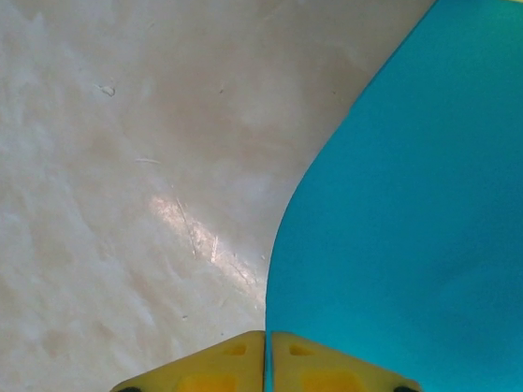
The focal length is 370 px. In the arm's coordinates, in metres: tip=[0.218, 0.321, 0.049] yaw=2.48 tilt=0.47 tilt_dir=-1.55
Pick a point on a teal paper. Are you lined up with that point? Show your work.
Teal paper: at (419, 260)
Spot straight below the gripper: (298, 306)
Error right in the picture ≈ 0.038 m
Error up in the picture ≈ 0.018 m
Picture right, in the arm's axes = (cos(yaw), sin(yaw)) = (cos(2.48), sin(2.48)) = (-0.789, 0.614)
Picture up, in the arm's axes = (-sin(yaw), cos(yaw)) = (-0.614, -0.789)
Move = error right * picture right + error up * picture up = 0.038 * (-0.789, 0.614) + 0.018 * (-0.614, -0.789) = (-0.041, 0.009) m
Target = tip + move = (0.218, 0.321) + (-0.041, 0.009) = (0.177, 0.330) m
Distance to move = sqrt((-0.041)^2 + 0.009^2) = 0.042 m
Lined up (within 0.02 m)? 0.042 >= 0.02, so no
